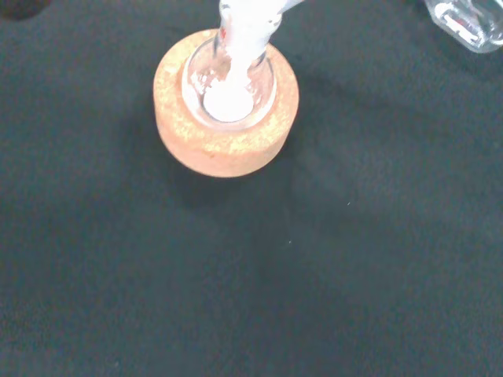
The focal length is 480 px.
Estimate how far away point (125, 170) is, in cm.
26.3
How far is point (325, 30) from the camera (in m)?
0.317
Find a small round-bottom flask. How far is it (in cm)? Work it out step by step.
Position in the image: (228, 78)
Edge pixels: (187, 61), (272, 68)
Span in the image = sqrt((272 - 187)**2 + (68 - 61)**2) = 85 px
True span ~ 4.4 cm
Distance from the camera = focal length * true span / span in the image = 480 * 4.4 / 85 = 24.8 cm
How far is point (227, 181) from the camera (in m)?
0.270
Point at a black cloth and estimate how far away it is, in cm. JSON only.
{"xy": [348, 259], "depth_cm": 26.4}
